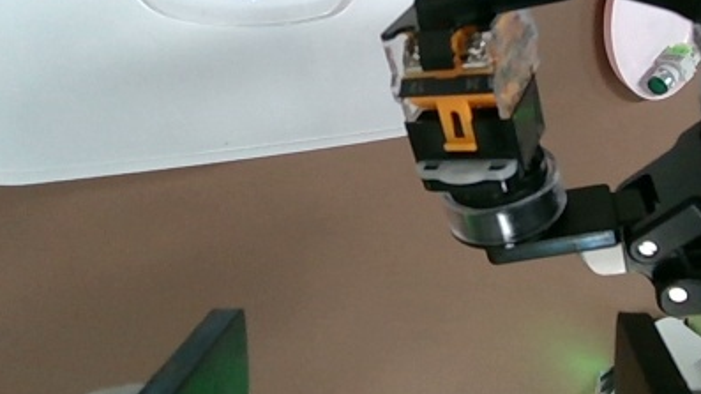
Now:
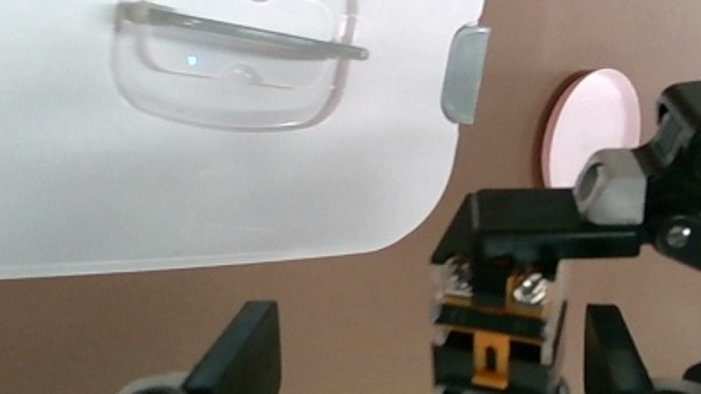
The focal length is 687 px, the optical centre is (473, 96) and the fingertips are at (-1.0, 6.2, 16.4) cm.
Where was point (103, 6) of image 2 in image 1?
out of view
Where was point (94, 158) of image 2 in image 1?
[131, 64]
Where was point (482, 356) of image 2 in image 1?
[449, 123]
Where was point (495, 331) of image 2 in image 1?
[452, 95]
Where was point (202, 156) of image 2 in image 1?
[233, 54]
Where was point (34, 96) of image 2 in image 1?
[64, 12]
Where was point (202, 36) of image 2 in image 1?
out of view
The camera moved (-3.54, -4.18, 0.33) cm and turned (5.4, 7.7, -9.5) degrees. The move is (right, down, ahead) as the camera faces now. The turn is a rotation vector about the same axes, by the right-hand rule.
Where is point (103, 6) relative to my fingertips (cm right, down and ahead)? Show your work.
In image 1: out of view, so can't triangulate
Depth by eye ~ 28.5 cm
Right of the camera ~ -15.5 cm
Down from the camera ~ -3.8 cm
From the fingertips = (right, down, depth) - fingertips = (-15.5, -3.8, 28.5) - (-1.0, 6.2, 16.4) = (-14.5, -10.0, 12.1) cm
Between the fingers? no
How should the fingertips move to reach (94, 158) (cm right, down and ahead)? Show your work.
In image 1: (131, 64)
Lens distortion: small
With the camera's turn undone = (131, 64) rotated by (-5.4, -7.7, 9.5) degrees = (14, 60)
Parallax in y = 60 - 158 = -98 px
Pixels from centre = 60 - 96 = -36 px
Depth = (focal length * move down - pixels from centre * move ahead) / parallax = (687 * (-4.18) - (-36) * 0.33) / (-98) = (-2871.66 - (-11.88)) / (-98) = -2859.78 / (-98) = 29.2 cm
Right of the camera ~ -16.3 cm
Down from the camera ~ 2.7 cm
From the fingertips = (right, down, depth) - fingertips = (-16.3, 2.7, 29.2) - (-1.0, 6.2, 16.4) = (-15.3, -3.5, 12.8) cm
Between the fingers? no
